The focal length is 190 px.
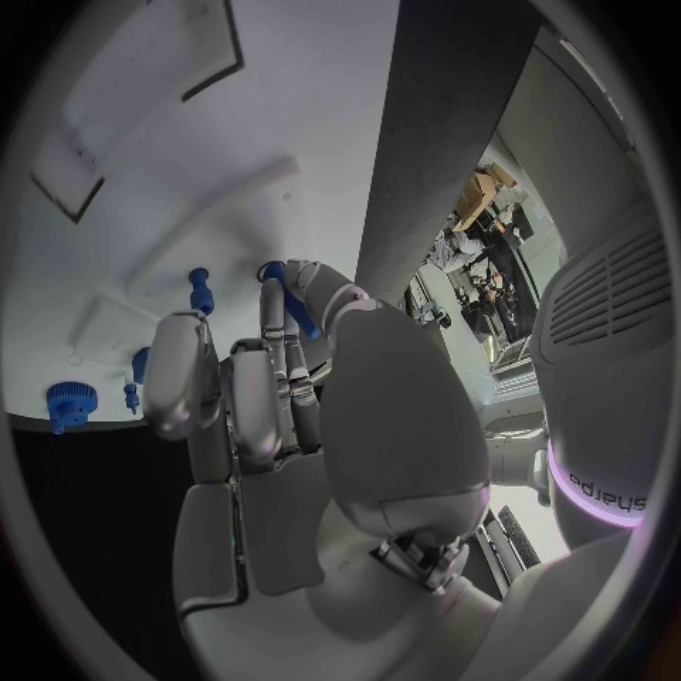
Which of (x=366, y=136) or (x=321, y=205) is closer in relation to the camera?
(x=366, y=136)

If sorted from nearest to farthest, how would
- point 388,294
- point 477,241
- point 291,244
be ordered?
point 291,244 < point 388,294 < point 477,241

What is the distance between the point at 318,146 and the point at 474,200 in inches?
84.04

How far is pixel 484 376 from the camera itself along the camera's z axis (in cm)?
295.7

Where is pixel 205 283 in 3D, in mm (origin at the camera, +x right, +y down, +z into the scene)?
(-74, -26, 90)

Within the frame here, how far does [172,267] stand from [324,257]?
116mm

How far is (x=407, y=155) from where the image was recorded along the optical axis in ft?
0.350

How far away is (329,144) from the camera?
0.078m

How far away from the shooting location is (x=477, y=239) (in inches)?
69.41

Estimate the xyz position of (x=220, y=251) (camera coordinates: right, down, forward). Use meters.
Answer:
(-0.064, -0.039, 0.090)

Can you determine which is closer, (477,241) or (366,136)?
(366,136)

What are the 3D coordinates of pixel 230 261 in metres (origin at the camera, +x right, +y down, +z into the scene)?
(-0.063, -0.037, 0.100)

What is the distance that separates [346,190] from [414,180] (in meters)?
0.071

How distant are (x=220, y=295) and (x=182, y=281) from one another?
0.105 feet

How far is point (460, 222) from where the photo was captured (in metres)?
1.647

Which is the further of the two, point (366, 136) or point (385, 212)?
point (385, 212)

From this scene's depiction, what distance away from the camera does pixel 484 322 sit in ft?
7.978

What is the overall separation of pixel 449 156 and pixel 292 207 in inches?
5.65

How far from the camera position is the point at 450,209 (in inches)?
7.81

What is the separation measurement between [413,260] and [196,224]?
0.988 ft

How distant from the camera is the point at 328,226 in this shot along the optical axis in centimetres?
13.0

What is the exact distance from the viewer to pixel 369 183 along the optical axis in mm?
113

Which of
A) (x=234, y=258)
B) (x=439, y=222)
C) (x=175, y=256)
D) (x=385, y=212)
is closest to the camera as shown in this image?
(x=175, y=256)
